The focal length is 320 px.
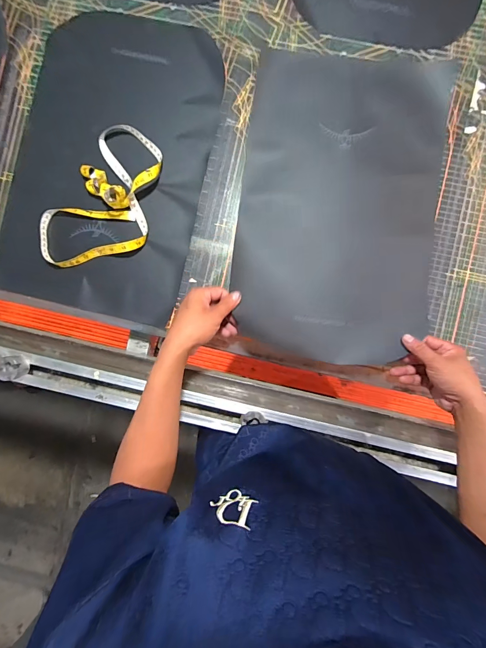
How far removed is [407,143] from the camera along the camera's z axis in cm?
53.6

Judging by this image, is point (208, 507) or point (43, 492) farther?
point (43, 492)

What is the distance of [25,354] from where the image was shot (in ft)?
1.74

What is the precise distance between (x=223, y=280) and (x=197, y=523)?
375mm

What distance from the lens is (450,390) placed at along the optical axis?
447mm

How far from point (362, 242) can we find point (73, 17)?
0.65m

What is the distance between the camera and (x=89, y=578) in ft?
0.80

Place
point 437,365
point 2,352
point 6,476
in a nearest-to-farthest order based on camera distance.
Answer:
1. point 437,365
2. point 2,352
3. point 6,476

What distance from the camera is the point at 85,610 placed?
0.21 metres

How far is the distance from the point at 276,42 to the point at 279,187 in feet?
0.83

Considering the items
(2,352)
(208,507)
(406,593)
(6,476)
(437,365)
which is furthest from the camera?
(6,476)

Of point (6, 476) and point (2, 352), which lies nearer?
point (2, 352)

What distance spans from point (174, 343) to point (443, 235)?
0.47 m

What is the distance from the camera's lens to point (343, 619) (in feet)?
0.62

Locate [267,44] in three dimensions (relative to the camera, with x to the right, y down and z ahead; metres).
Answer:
(0.042, -0.479, 0.554)

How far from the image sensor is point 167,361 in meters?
0.43

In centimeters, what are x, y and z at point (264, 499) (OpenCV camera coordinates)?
(1.9, 15.7, 28.7)

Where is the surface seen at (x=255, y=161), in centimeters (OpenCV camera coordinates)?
(2.2, -27.1, 54.0)

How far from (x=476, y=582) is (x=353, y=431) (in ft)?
0.95

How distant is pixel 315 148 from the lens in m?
0.54

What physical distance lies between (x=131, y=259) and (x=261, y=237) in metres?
0.23

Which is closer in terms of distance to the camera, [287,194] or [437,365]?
[437,365]

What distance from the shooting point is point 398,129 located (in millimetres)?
533
